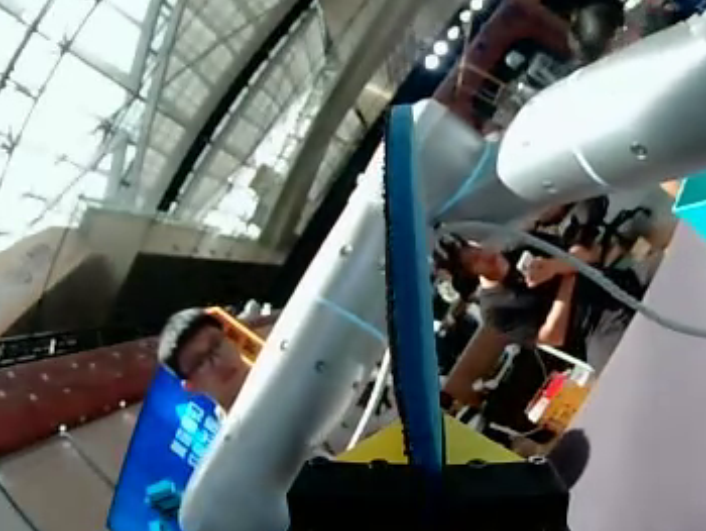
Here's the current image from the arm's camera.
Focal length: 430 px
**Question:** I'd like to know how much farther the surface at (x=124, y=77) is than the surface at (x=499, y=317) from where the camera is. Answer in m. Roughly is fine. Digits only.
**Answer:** 2.3

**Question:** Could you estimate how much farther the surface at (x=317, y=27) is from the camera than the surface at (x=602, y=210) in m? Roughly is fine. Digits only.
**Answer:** 3.3

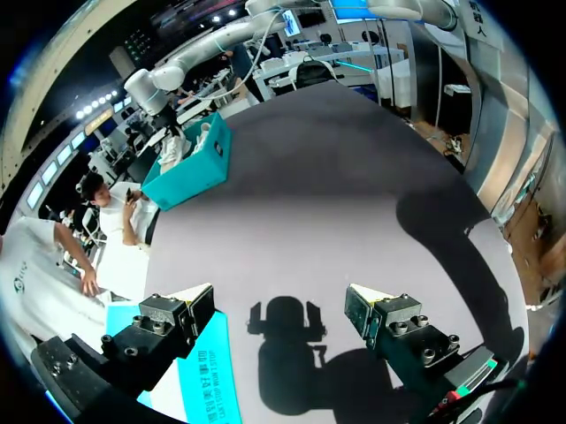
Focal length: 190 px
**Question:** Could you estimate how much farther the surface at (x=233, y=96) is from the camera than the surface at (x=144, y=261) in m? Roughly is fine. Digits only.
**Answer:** 1.3

